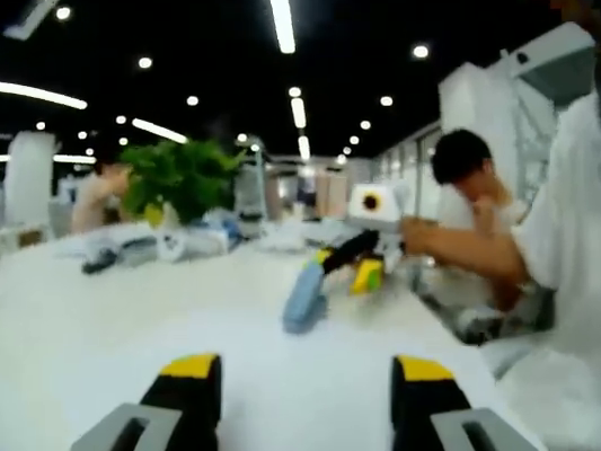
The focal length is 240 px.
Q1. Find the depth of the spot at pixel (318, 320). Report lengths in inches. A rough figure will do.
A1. 9 inches.

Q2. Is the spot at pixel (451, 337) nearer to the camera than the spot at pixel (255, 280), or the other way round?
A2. The spot at pixel (451, 337).

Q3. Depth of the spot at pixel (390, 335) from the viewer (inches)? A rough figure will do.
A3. 8 inches.

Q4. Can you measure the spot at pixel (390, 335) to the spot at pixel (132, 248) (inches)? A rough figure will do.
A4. 21 inches.

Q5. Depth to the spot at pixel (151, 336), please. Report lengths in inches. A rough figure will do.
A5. 7 inches.

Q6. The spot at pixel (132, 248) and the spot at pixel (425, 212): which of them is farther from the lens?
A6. The spot at pixel (425, 212).

